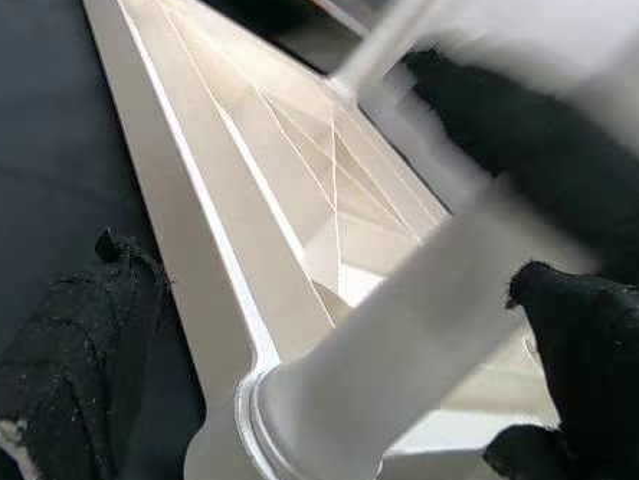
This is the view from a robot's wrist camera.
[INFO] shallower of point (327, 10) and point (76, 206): Point (76, 206).
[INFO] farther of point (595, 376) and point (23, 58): Point (23, 58).
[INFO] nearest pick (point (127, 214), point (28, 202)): Point (28, 202).
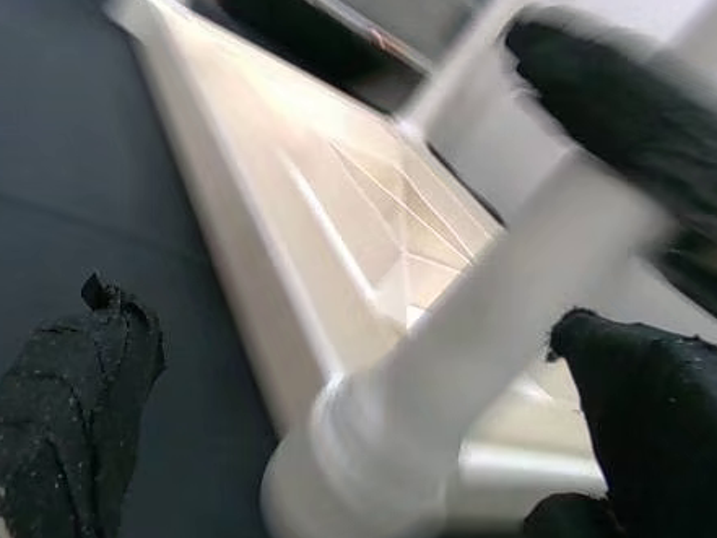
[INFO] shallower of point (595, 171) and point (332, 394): Point (595, 171).
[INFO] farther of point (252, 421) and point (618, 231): Point (252, 421).
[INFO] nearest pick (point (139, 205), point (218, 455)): Point (218, 455).
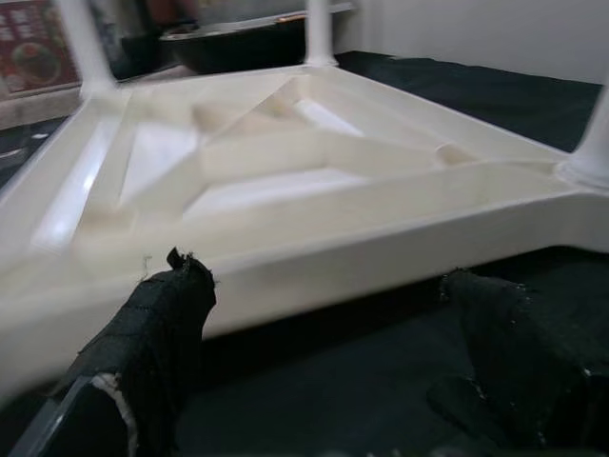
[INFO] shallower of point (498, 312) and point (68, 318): Point (498, 312).
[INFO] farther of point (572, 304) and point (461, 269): Point (572, 304).
